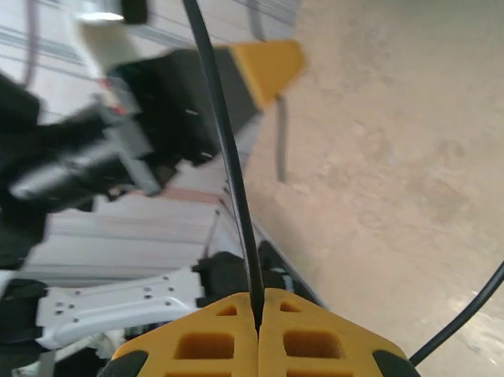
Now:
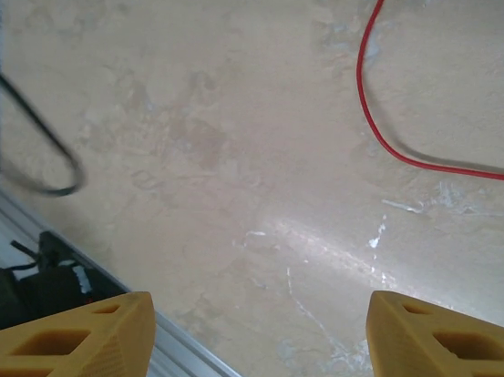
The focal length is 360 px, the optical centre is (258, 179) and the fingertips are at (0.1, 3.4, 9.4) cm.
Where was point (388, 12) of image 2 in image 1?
out of view
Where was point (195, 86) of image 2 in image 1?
[443, 151]
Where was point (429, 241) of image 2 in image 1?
out of view
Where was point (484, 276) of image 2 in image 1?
out of view
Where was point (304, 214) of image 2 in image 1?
out of view
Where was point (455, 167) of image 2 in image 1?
out of view
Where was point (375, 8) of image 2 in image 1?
out of view
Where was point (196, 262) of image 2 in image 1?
[404, 304]
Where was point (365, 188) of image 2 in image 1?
out of view
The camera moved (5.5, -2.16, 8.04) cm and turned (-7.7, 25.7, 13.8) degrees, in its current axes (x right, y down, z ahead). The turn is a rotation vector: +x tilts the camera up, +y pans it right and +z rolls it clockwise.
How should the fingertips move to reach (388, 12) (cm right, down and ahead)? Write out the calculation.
Same point in image 1: out of view, so can't triangulate
Estimated depth ≈ 22.7 cm
Right of the camera = (x − centre x) × depth / focal length = (388 − 258) × 22.7 / 360 = 8.2 cm
Down from the camera = (y − centre y) × depth / focal length = (12 − 179) × 22.7 / 360 = -10.5 cm
Offset = (right, down, depth) − fingertips = (8.2, -10.5, 22.7) − (0.1, 3.4, 9.4) = (8.1, -13.9, 13.3) cm
Would closing now pinch that exact spot? no
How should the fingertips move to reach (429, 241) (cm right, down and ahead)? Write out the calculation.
Same point in image 1: out of view, so can't triangulate
Estimated depth ≈ 23.1 cm
Right of the camera ≈ 11.1 cm
Down from the camera ≈ 4.1 cm
Offset = (right, down, depth) − fingertips = (11.1, 4.1, 23.1) − (0.1, 3.4, 9.4) = (11.0, 0.7, 13.7) cm
Would closing now pinch that exact spot? no
